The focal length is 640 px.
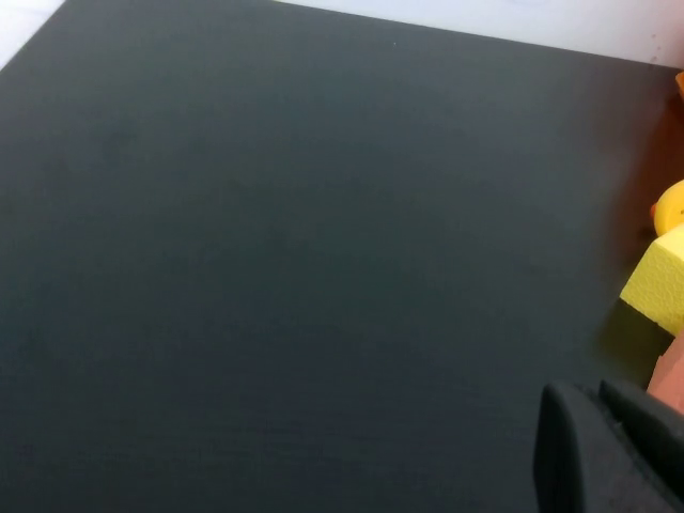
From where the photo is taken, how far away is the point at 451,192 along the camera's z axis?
0.357 m

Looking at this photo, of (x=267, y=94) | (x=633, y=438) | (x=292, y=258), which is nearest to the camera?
(x=633, y=438)

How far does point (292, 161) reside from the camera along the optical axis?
1.168ft

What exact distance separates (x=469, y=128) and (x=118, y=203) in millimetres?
227

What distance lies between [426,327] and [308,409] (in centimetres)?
6.8

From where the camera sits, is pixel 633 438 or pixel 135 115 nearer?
pixel 633 438

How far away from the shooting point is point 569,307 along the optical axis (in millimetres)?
299

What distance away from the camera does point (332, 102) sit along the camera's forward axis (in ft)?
1.365

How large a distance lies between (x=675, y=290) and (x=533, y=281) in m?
0.060

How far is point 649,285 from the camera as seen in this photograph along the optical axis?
0.963 feet

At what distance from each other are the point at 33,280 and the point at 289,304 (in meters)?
0.103

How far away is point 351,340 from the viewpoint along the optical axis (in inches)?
10.40

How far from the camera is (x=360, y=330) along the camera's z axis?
0.269 metres

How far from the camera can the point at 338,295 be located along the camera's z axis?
28.3cm

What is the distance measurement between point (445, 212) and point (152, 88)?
19.5 centimetres

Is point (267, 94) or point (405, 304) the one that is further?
point (267, 94)

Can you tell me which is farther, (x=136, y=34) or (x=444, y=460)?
(x=136, y=34)

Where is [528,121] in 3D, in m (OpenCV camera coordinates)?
(0.129, -0.098, 0.439)

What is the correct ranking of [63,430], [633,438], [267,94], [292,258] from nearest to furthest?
1. [633,438]
2. [63,430]
3. [292,258]
4. [267,94]

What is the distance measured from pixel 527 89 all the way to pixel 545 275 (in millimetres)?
218

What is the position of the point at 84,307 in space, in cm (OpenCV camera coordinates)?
(-10.0, 1.7, 25.7)

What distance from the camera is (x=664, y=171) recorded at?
0.415 metres

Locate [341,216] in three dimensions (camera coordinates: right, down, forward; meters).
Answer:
(0.002, -0.025, 0.326)
